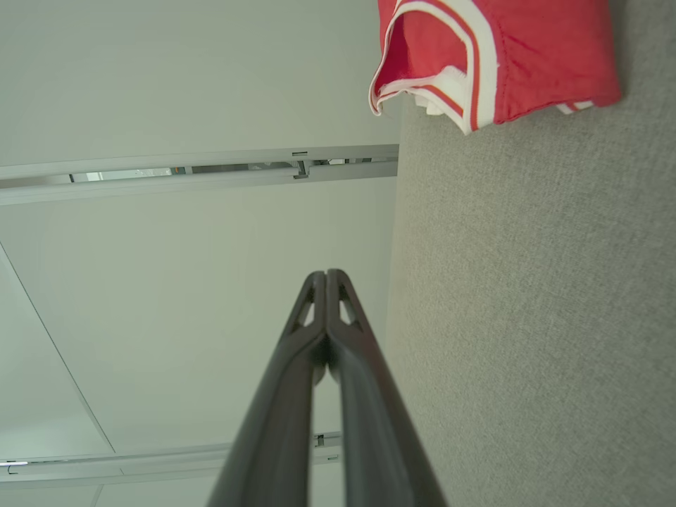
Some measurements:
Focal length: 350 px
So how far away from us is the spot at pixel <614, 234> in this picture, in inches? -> 6.1
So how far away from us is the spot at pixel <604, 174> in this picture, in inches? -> 6.1
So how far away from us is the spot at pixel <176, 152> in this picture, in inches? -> 28.5
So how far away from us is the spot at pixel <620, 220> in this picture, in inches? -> 5.9
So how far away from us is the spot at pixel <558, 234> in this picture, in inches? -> 7.2
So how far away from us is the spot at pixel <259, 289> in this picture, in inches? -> 36.0
